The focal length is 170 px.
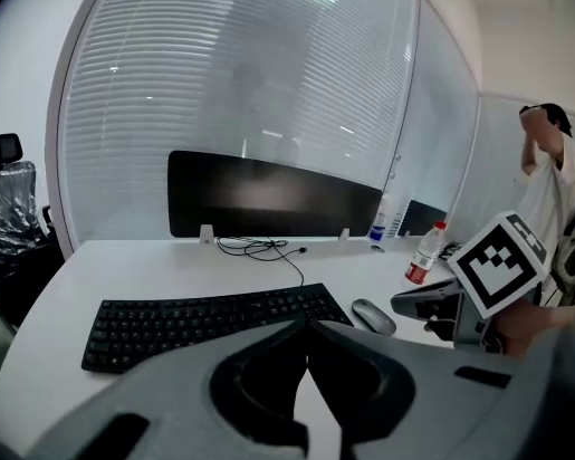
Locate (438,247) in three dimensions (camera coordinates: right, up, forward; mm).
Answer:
(418, -44, 364)

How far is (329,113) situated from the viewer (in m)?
0.517

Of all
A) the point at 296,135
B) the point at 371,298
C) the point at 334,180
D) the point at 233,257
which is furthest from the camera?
the point at 334,180

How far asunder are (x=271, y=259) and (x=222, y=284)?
164mm

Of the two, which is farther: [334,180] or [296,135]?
[334,180]

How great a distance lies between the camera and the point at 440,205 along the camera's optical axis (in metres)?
1.046

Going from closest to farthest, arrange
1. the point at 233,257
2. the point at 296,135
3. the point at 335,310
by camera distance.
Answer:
the point at 335,310
the point at 233,257
the point at 296,135

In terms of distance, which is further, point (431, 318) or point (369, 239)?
point (369, 239)

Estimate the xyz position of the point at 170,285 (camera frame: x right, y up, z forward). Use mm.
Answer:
(-245, -110, 308)

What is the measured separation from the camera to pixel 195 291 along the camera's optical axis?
1.017ft

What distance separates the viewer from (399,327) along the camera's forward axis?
28.7cm

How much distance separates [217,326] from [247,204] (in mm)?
347

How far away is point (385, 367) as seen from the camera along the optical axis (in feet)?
0.146

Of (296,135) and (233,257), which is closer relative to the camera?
(233,257)

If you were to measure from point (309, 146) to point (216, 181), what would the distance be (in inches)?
12.66

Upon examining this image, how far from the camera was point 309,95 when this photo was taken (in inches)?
18.51

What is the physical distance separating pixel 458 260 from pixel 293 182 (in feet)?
1.551

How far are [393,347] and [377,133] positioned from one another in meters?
0.803

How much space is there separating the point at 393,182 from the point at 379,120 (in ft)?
1.013

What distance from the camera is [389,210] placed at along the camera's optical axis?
73.2 centimetres

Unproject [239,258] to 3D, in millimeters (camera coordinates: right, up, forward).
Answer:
(-131, -77, 452)

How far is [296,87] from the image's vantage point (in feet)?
1.468

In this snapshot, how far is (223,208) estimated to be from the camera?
475 millimetres
